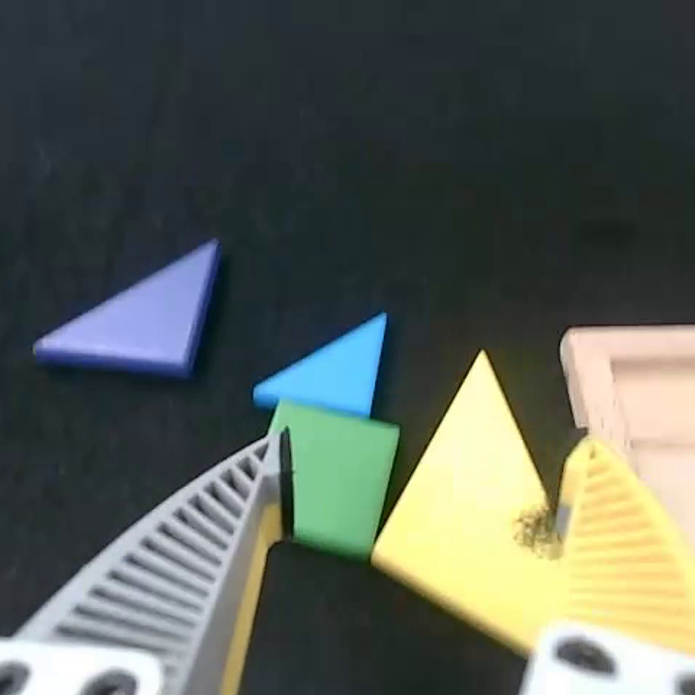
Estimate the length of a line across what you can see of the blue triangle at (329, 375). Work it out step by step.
Real size ≈ 2.3 cm
Edges: (315, 349), (353, 415)
Apparent size = sqrt((353 - 315)^2 + (415 - 349)^2) = 76 px
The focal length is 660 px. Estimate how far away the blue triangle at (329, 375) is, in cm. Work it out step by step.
Depth = focal length * real size / apparent size = 660 * 2.3 / 76 = 20.0 cm
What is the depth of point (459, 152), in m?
0.243
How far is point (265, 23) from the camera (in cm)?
27.5
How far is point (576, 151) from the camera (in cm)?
24.4
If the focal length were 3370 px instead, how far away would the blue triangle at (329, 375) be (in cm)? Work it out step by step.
Depth = focal length * real size / apparent size = 3370 * 2.3 / 76 = 102.0 cm
